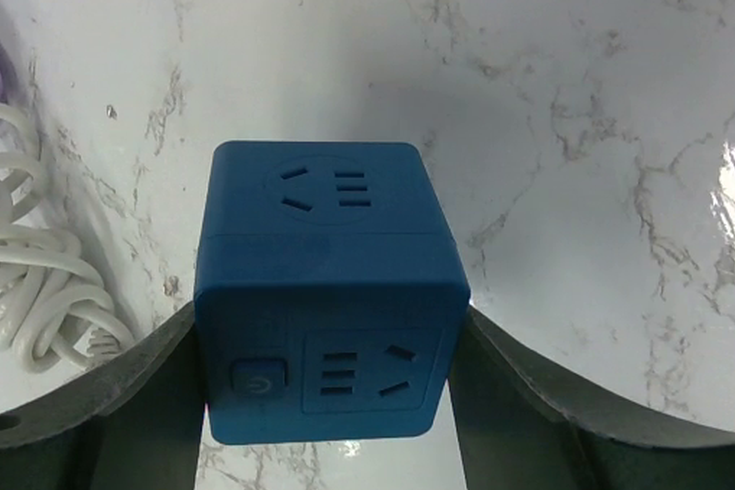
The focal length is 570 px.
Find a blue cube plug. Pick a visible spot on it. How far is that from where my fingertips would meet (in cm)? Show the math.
Where the fingertips would meet: pixel (330, 314), depth ≈ 14.9 cm
Blue cube plug: pixel (332, 291), depth ≈ 11.6 cm
Ahead = object depth - fingertip depth = 11.6 - 14.9 = -3.3 cm
Right of the fingertips ≈ 0.1 cm
Down from the fingertips ≈ -0.9 cm
Total distance = √(ahead² + right² + down²) = √((-3.3)² + 0.1² + (-0.9)²) = 3.4 cm
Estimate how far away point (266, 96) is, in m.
0.211
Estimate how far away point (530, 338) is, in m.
0.187
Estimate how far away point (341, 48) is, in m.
0.192
